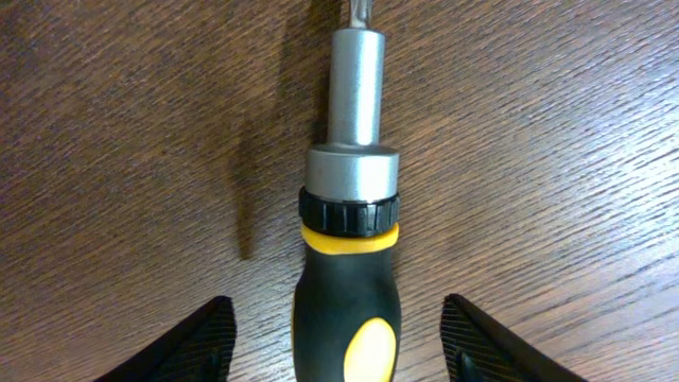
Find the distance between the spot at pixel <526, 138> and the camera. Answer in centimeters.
9.4 cm

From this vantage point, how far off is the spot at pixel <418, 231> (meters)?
0.105 m

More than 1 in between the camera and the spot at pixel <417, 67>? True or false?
True

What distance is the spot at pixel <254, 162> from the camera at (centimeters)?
9.8 cm

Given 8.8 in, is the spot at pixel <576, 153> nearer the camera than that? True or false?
True

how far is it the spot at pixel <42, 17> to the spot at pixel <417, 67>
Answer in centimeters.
9.4 cm

